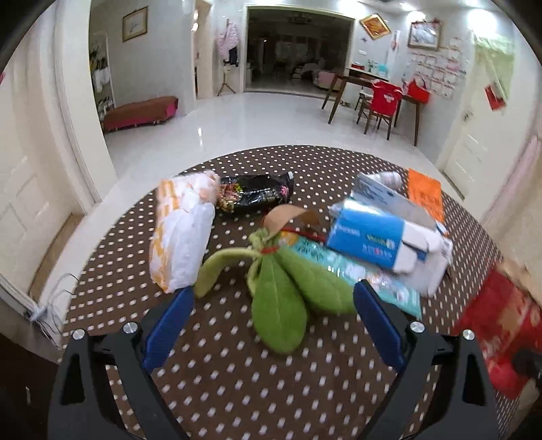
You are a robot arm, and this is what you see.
Please report the distance between the lens and the spot at pixel [416, 146].

2.48 m

Please report the distance between the lens and the spot at pixel [159, 107].

2.12 m

Please report the distance between the lens and the spot at pixel [406, 242].

0.14 m

Please report the distance between the lens and the spot at pixel [240, 131].

2.09 m

Please report the distance between the lens and the spot at pixel [138, 183].

1.39 m

Please report the distance between the lens and the spot at pixel [131, 79].

1.95 m

Can you tell how far the spot at pixel [265, 95] is from the camera?

3.47 m

